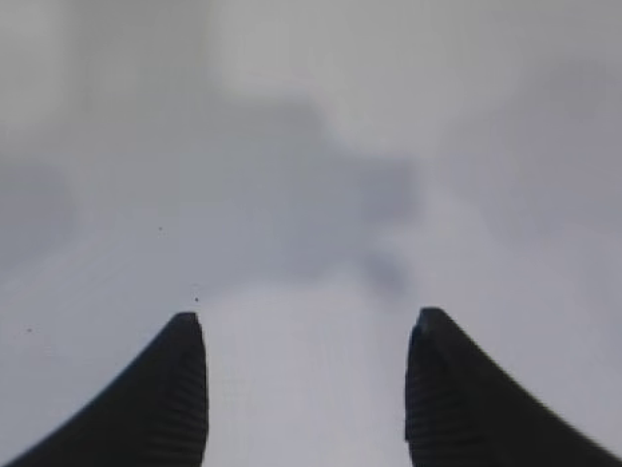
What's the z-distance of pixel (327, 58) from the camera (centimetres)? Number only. 23.5
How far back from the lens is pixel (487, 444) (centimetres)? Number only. 7.8
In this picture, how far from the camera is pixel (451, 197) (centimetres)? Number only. 23.5
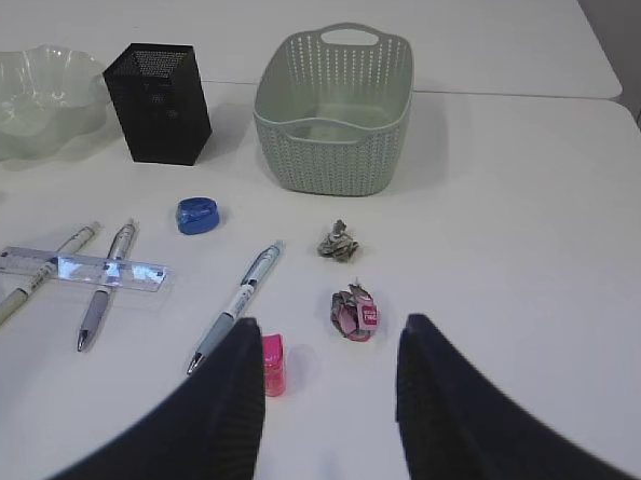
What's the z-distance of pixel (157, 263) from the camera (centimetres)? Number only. 49.5
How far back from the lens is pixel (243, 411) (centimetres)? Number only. 9.7
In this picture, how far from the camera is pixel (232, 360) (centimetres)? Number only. 9.6
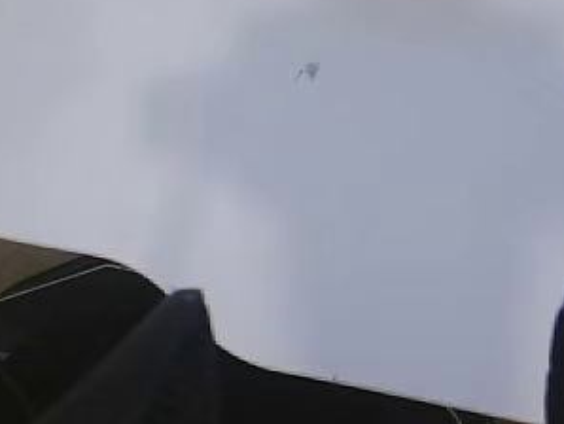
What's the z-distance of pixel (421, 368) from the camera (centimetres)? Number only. 29.7
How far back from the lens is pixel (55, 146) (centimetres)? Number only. 32.6
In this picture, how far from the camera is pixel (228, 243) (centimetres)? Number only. 31.2
